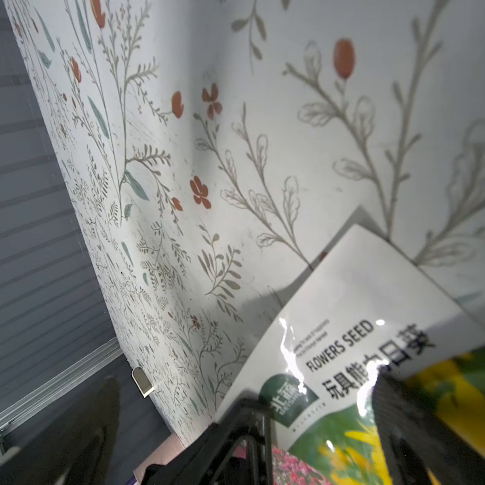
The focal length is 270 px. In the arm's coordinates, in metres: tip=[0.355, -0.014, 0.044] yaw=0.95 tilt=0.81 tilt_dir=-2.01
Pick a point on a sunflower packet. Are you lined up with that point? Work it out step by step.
Sunflower packet: at (369, 317)
Spot straight below the gripper: (304, 339)
Error right in the image: about 0.019 m
Error up in the image: about 0.025 m
Image right, in the arm's axes = (cos(yaw), sin(yaw)) = (cos(0.95), sin(0.95)) = (0.582, 0.813)
Image up, in the arm's axes = (-sin(yaw), cos(yaw)) = (-0.813, 0.582)
Move = error right * image right + error up * image up = 0.019 * (0.582, 0.813) + 0.025 * (-0.813, 0.582) = (-0.009, 0.030) m
Target = tip + move = (0.355, -0.014) + (-0.009, 0.030) = (0.346, 0.016) m
Distance to move = sqrt((-0.009)^2 + 0.030^2) = 0.031 m
Lined up (within 0.02 m)? 0.031 >= 0.02, so no
